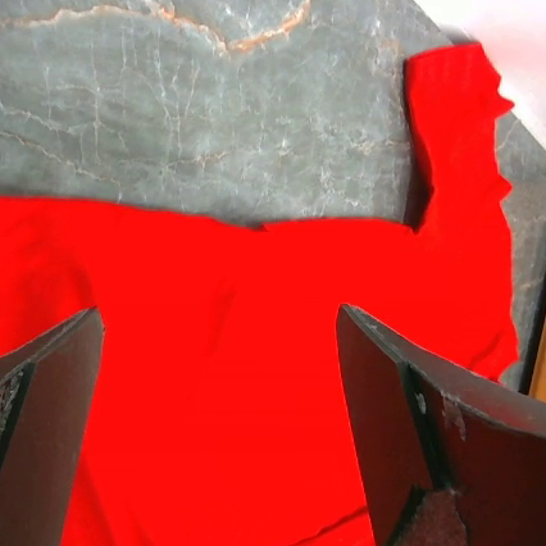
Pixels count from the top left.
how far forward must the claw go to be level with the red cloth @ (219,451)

About 2.5 cm along the axis.

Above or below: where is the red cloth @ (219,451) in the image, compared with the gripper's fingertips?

In the image, the red cloth @ (219,451) is below the gripper's fingertips.

